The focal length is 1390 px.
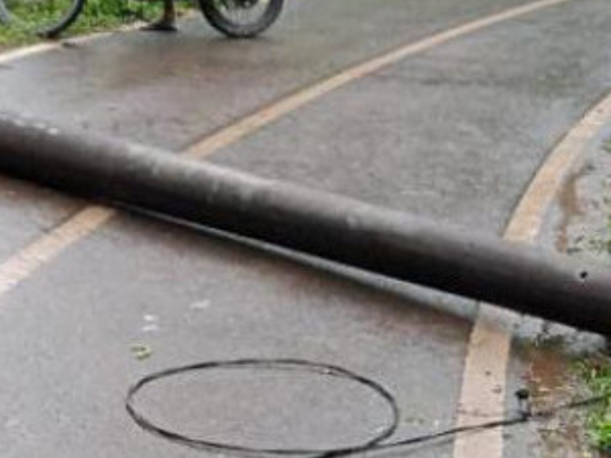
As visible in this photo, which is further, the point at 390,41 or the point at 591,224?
the point at 390,41

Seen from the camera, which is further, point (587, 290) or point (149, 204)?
point (149, 204)

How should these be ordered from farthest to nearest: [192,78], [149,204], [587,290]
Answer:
[192,78], [149,204], [587,290]

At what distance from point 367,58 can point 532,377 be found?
639 centimetres

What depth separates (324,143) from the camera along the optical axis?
352 inches

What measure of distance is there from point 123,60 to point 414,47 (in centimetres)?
275

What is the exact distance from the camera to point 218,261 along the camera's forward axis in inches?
271

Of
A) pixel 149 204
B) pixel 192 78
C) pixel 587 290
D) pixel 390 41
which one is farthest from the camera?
pixel 390 41

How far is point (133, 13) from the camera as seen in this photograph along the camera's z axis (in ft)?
42.6

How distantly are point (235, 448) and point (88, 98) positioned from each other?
5109 mm

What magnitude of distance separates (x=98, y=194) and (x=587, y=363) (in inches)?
115

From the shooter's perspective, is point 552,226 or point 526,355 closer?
point 526,355

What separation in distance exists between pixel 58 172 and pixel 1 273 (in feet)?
3.93

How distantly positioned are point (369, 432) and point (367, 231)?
59.8 inches

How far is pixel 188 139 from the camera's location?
8856mm

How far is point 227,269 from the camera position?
6782 millimetres

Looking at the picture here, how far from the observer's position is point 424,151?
892 cm

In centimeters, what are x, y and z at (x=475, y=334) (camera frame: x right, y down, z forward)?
(76, 47, 618)

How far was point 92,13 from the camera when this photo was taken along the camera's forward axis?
12667 mm

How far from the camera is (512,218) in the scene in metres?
7.71

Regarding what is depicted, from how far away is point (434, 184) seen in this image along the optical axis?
8.21m

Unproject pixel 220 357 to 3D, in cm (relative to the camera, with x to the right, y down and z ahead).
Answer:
(-35, 53, 582)

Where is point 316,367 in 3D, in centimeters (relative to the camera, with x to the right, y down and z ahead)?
(5, 57, 574)
